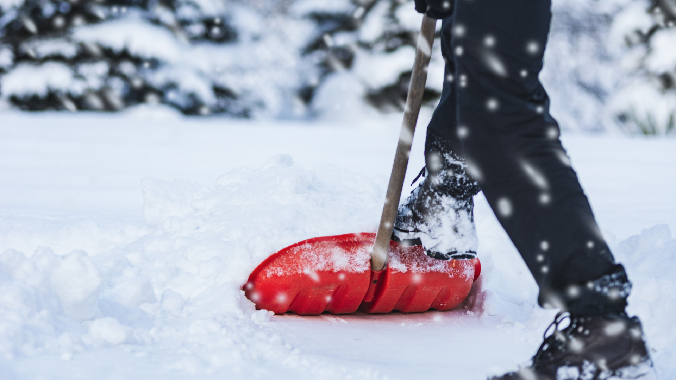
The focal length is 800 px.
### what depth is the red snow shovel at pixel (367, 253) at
176.7 cm

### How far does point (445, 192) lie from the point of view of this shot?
172.4 cm

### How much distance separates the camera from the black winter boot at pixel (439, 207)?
173.4 cm

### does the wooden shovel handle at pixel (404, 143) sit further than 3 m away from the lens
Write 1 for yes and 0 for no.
0

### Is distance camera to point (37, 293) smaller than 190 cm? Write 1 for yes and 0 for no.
1

